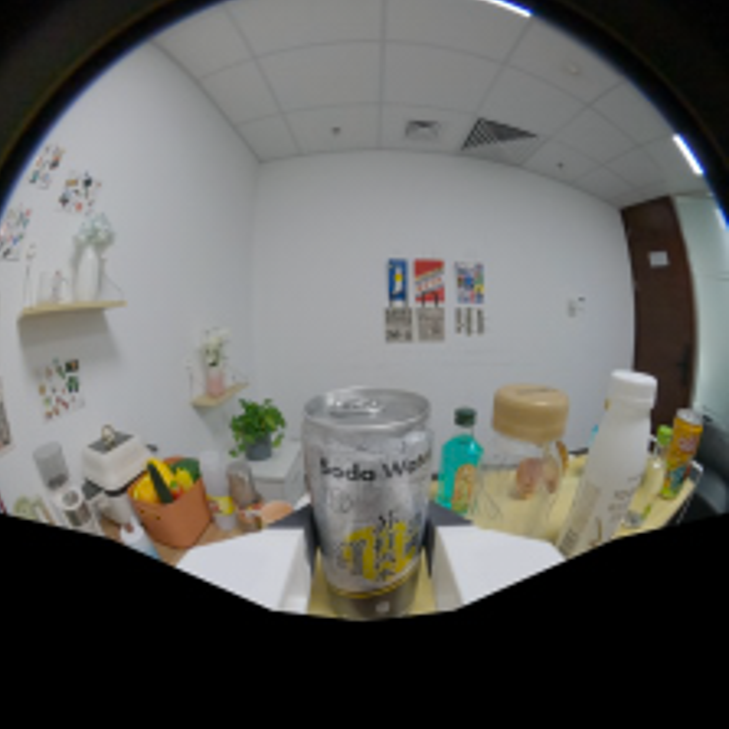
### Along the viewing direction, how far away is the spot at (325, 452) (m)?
Roughly 0.097 meters.

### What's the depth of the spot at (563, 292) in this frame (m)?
Roughly 1.823 meters.

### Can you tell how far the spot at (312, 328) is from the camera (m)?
Roughly 1.910 meters.

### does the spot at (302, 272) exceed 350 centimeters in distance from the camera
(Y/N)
N.

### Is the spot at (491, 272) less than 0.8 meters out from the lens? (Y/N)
N.

